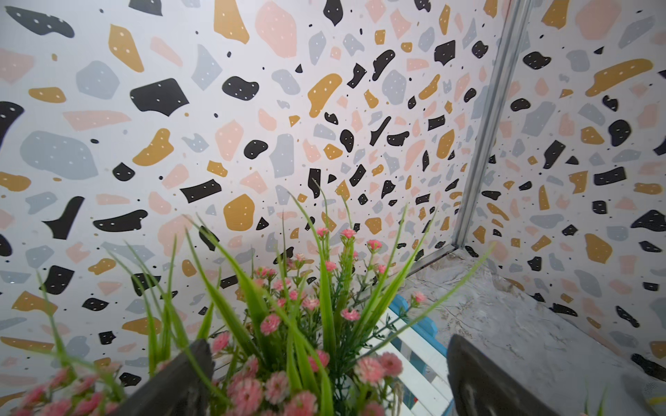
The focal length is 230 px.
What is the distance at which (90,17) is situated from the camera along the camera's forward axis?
23.6cm

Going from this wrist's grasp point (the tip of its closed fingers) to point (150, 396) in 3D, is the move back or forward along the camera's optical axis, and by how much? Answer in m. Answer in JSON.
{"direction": "back", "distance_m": 0.033}

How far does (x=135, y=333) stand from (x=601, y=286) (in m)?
0.910

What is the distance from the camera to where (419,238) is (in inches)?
28.19

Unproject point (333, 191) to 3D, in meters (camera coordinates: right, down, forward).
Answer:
(0.009, -0.046, 0.484)

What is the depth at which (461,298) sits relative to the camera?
60.3 centimetres

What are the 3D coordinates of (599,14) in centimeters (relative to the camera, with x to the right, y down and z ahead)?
(46.1, -32.3, 39.9)

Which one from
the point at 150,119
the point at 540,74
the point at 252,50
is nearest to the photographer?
the point at 150,119

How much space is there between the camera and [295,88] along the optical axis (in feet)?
1.186

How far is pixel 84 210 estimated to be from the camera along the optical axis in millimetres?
297

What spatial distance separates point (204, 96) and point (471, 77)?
0.553 metres

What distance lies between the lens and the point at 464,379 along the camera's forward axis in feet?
0.268

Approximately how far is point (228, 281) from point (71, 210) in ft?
0.776

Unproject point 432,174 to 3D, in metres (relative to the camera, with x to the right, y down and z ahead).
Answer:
(0.273, -0.101, 0.617)

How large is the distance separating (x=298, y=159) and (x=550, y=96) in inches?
21.01

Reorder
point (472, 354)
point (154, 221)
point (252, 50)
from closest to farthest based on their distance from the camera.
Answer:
1. point (472, 354)
2. point (252, 50)
3. point (154, 221)

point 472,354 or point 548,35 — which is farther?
point 548,35

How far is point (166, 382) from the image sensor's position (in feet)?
0.221

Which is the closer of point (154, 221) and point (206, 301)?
point (154, 221)

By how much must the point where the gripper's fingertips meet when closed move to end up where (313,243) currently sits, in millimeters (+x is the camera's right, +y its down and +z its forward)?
(-37, 7, 420)

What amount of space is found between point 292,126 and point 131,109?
0.207 metres

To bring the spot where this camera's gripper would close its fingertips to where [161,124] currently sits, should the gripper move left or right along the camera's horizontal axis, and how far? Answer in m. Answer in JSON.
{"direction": "left", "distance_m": 0.216}

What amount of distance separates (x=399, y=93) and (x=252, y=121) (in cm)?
28.9

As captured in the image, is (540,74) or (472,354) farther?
(540,74)

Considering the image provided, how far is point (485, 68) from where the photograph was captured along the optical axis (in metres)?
0.533

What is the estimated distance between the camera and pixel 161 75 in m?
0.280

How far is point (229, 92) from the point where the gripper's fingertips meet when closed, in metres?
0.340
